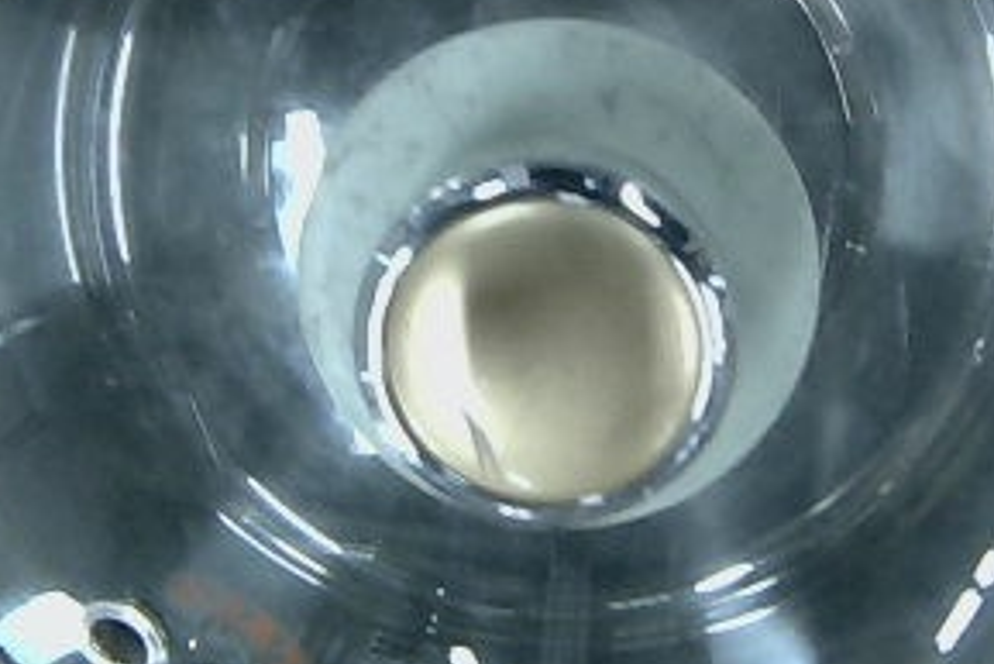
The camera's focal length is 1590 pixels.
With the gripper opened to 160 mm, will the knob fit between the fingers? Write 1 for yes and 0 for no.
Answer:
1
